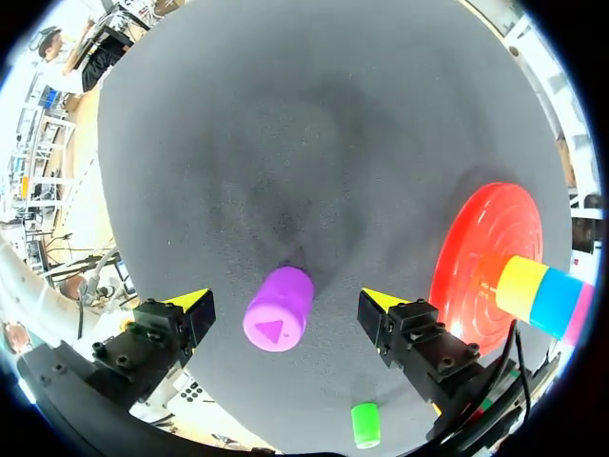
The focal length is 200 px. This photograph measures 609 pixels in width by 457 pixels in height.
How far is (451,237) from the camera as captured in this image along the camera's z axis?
0.366 feet

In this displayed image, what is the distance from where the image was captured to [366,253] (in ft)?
0.413

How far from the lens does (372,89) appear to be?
0.385 feet

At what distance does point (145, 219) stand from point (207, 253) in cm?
8.0

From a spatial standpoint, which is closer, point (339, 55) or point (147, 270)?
point (339, 55)

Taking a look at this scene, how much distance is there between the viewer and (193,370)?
15.9 cm

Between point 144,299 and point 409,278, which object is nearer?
point 409,278

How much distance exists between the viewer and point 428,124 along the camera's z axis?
11.2 centimetres

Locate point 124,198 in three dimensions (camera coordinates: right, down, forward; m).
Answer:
(-0.182, -0.026, 0.159)

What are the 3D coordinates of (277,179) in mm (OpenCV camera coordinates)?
(-10, -29, 132)

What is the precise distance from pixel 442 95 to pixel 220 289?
9.60 inches

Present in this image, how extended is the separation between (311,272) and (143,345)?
109mm

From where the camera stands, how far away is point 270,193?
5.25 inches

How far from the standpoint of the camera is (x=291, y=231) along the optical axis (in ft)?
0.435

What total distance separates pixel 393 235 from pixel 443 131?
0.305 ft

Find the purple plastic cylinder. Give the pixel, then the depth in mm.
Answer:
(278,306), 84 mm

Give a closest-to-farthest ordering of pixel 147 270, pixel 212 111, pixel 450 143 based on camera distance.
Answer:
pixel 450 143 → pixel 212 111 → pixel 147 270

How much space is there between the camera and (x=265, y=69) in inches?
5.07
